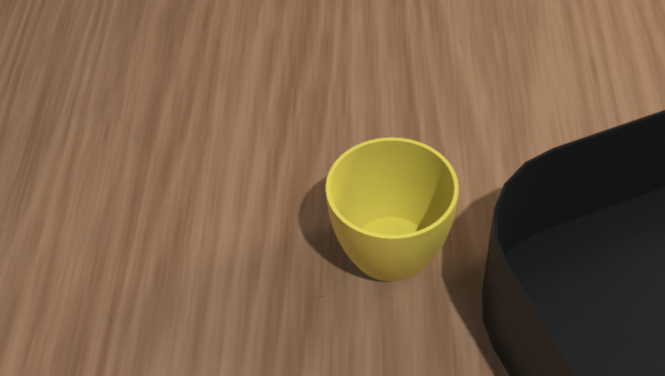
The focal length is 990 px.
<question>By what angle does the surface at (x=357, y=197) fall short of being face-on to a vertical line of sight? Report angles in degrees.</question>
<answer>74 deg</answer>
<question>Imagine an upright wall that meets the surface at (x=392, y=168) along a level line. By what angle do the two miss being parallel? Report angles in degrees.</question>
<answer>9 deg</answer>
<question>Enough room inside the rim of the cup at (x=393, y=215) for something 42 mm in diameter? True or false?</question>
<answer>True</answer>
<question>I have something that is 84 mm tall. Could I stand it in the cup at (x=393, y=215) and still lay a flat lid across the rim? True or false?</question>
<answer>False</answer>
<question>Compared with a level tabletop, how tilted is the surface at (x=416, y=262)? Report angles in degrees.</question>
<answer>77 deg</answer>
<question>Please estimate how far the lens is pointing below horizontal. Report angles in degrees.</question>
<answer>50 deg</answer>
